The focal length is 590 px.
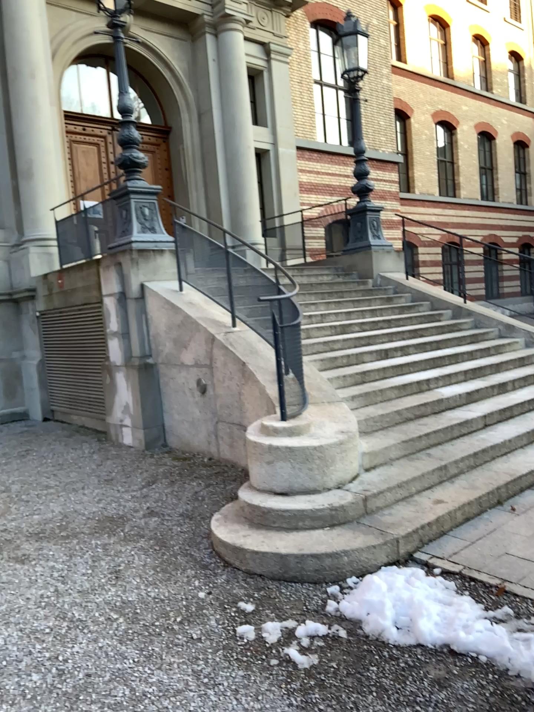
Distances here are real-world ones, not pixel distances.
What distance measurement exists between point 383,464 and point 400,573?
116 centimetres

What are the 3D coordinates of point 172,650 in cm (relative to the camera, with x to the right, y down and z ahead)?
(-44, 142, 279)

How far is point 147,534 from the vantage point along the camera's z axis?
412 centimetres

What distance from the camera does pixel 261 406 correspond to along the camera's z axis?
4.93 m

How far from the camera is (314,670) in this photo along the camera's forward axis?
260 cm

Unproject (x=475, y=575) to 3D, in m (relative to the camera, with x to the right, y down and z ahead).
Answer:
(1.15, 1.25, 3.26)

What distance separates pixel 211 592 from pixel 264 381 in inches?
77.8

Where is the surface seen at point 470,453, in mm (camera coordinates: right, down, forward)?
(1623, 836, 4715)

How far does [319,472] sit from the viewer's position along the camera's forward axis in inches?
158

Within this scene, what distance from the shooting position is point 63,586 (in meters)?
3.44

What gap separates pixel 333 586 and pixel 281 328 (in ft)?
5.80

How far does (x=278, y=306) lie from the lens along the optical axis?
4.24 metres

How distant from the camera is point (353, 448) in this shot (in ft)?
14.1

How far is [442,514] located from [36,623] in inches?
98.5

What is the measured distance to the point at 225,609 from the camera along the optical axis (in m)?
3.12

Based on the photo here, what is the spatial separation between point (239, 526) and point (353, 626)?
113 cm

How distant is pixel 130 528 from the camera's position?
166 inches
